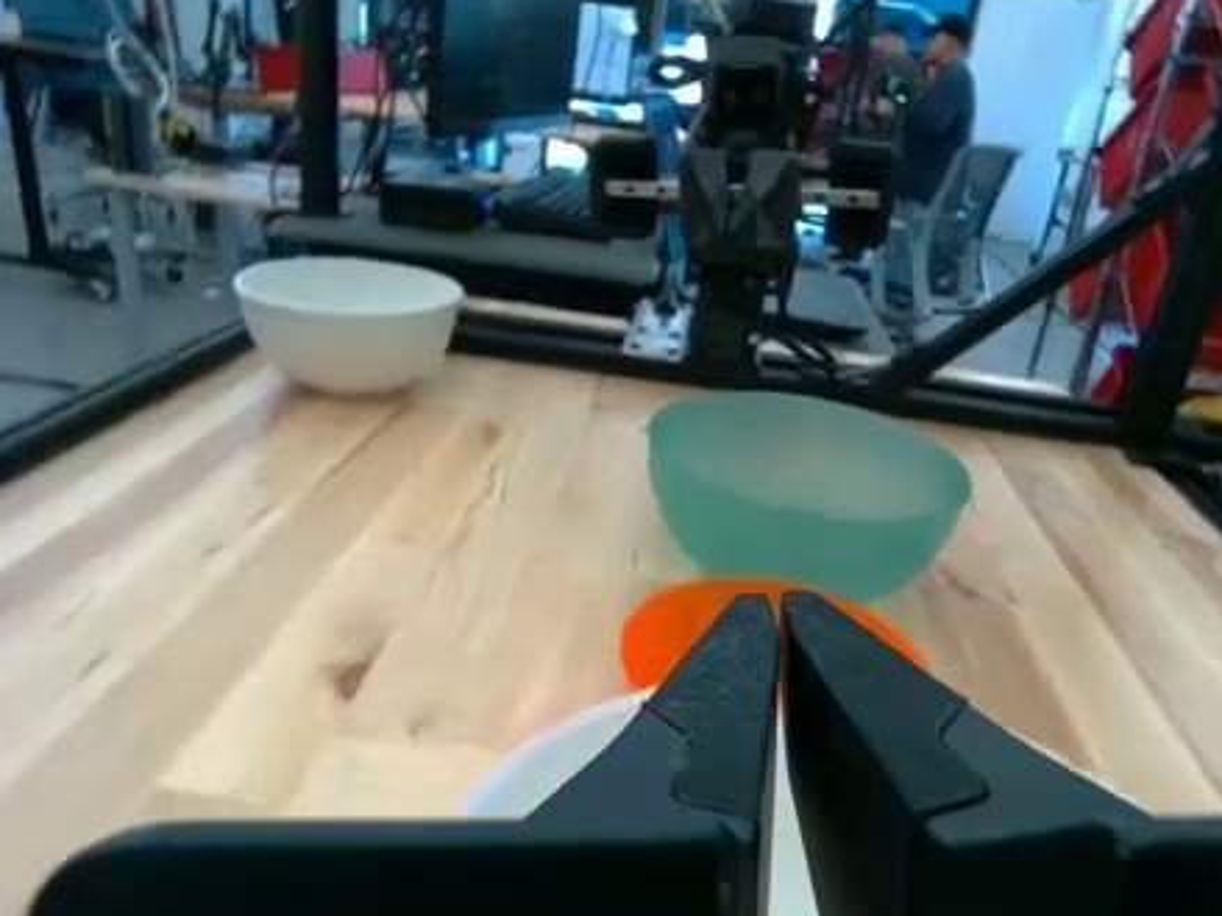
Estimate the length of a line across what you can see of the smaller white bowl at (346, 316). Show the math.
Real span ≈ 13.0 cm
Opposite edges: (249, 325), (452, 325)
Span in the image = 452 − 249 = 203 px
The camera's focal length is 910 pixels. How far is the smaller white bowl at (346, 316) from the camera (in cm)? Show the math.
Depth = focal length × real span ÷ span in the image = 910 × 13.0 ÷ 203 = 58.3 cm
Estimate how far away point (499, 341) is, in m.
0.757
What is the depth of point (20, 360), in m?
3.032
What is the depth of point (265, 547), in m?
0.443
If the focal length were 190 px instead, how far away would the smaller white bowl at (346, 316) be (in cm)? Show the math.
Depth = focal length × real span ÷ span in the image = 190 × 13.0 ÷ 203 = 12.2 cm
